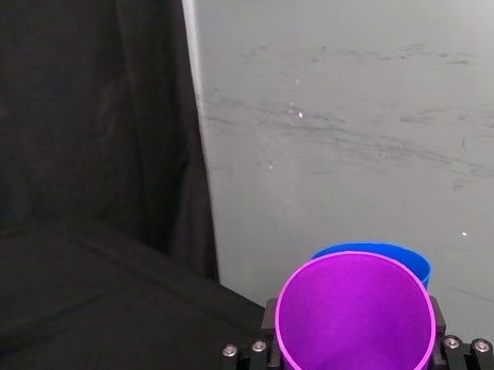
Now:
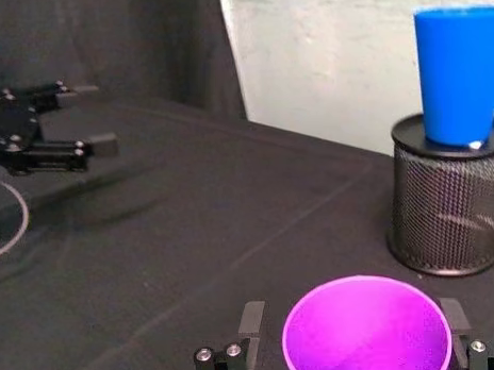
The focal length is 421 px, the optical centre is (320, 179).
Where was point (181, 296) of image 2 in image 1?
out of view
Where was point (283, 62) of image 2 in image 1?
[245, 183]
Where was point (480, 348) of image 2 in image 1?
on the gripper
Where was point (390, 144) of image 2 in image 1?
hidden
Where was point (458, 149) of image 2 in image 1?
out of view
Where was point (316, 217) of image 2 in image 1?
out of view
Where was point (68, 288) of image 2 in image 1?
out of view
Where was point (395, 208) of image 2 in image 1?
out of view
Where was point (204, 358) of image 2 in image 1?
on the gripper
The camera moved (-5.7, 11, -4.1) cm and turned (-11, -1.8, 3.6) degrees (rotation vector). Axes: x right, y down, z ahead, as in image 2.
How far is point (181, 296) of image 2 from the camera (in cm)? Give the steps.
In image 1: out of view, so can't triangulate
Estimated depth ≈ 30.5 cm
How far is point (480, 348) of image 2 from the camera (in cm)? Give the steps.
In image 1: it moves with the camera, so can't triangulate
Estimated depth ≈ 13.6 cm
